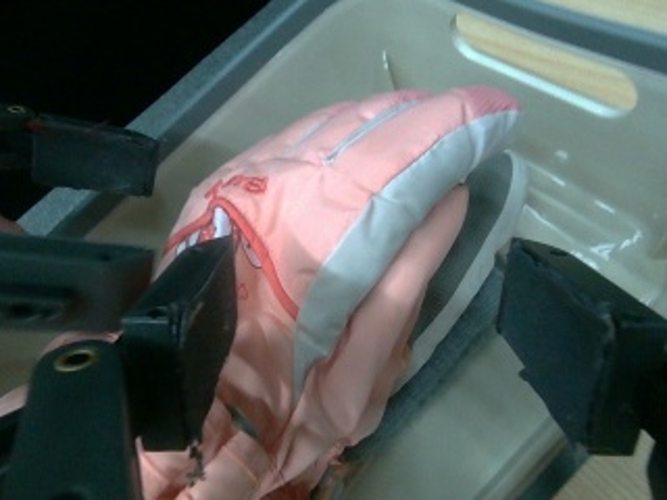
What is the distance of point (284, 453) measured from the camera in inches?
4.90

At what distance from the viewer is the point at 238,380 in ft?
0.336

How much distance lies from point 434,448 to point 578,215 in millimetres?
124

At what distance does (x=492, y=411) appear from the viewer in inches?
7.36

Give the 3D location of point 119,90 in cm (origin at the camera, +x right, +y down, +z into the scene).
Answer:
(-51.7, -38.6, 108.1)

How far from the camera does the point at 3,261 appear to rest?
0.263ft

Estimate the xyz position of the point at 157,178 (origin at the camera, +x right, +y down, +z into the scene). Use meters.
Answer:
(-0.082, -0.033, 0.209)

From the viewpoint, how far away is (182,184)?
0.713 feet

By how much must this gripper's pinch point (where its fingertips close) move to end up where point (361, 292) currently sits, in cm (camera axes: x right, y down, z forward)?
(0.1, 0.5, 1.3)

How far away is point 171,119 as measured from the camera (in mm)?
201

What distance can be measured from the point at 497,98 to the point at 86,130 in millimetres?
134

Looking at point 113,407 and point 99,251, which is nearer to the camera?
point 113,407

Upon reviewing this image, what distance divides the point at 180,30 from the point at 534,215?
114.2 cm

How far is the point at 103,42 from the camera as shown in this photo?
99.4cm

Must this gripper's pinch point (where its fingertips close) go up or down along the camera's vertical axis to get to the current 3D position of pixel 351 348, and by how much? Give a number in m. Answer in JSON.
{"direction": "down", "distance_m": 0.022}

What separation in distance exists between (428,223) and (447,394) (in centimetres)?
10.4

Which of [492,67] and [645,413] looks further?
[492,67]

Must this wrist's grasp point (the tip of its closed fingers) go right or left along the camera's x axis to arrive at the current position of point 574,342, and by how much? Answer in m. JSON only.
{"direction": "right", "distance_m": 0.034}

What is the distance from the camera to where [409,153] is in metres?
0.127

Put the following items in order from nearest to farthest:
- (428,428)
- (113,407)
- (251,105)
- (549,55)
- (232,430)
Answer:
(113,407) < (232,430) < (549,55) < (428,428) < (251,105)

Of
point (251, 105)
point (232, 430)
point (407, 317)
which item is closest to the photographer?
point (232, 430)

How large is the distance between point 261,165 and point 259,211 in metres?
0.019

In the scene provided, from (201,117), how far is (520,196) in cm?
14.3

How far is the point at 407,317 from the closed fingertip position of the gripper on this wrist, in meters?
0.023

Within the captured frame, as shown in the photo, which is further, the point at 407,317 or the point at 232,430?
the point at 407,317

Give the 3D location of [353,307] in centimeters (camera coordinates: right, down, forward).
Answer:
(0.5, 1.6, 12.6)

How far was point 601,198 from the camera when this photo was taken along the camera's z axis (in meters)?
0.207
